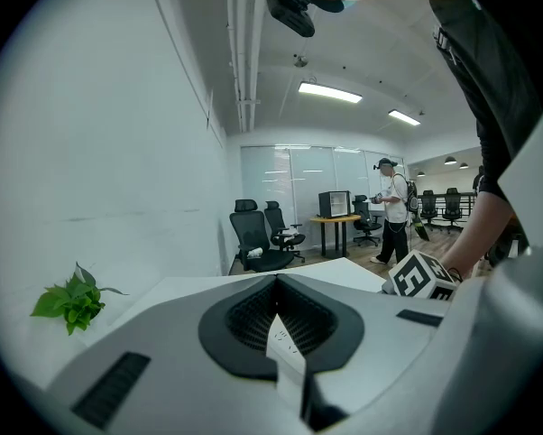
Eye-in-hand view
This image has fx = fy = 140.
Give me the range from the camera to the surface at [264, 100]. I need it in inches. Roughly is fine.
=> 97 inches
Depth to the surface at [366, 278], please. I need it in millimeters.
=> 441 millimeters
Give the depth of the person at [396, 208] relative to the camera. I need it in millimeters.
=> 1435 millimeters
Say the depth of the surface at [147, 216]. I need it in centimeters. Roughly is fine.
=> 49 centimeters
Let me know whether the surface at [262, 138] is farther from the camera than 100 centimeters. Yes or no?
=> yes
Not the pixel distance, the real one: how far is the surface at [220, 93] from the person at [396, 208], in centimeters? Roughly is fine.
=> 332 centimeters
